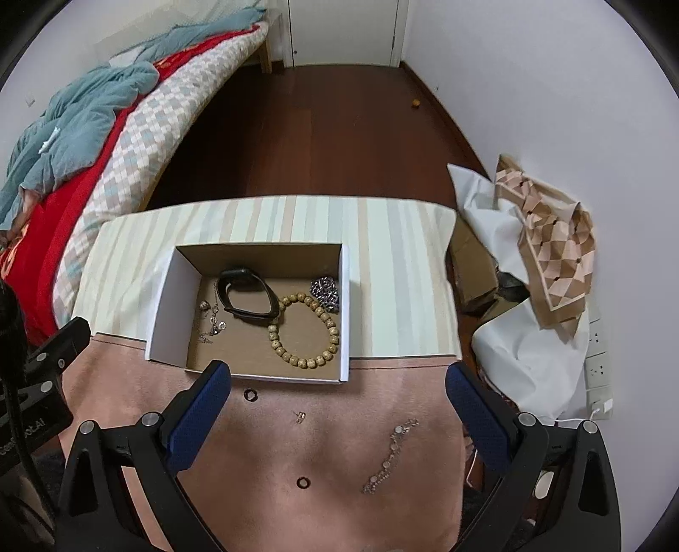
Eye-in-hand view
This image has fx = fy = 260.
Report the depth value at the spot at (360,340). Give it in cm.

26.9

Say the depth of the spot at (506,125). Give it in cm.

68.6

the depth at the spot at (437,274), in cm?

30.1

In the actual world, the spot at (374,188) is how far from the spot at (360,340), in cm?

81.2

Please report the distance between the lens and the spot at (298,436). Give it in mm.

228

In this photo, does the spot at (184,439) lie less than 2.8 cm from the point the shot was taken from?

no

